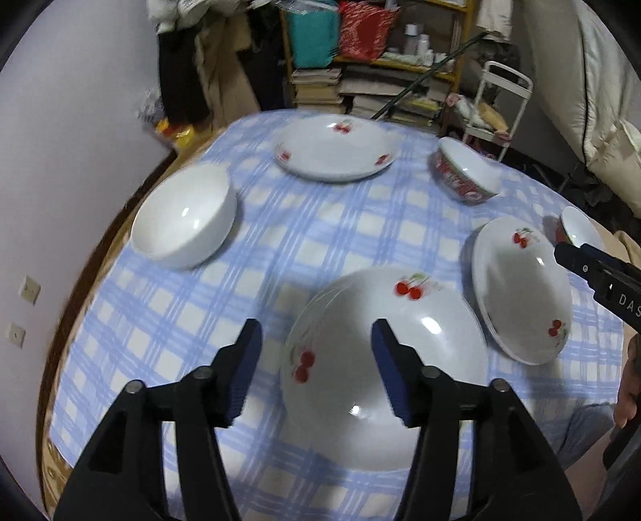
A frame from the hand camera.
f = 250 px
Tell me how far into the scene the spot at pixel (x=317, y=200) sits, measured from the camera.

Approximately 29.9 centimeters

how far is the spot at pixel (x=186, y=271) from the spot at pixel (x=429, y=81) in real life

Approximately 107.8 centimeters

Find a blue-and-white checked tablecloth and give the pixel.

(x=329, y=241)

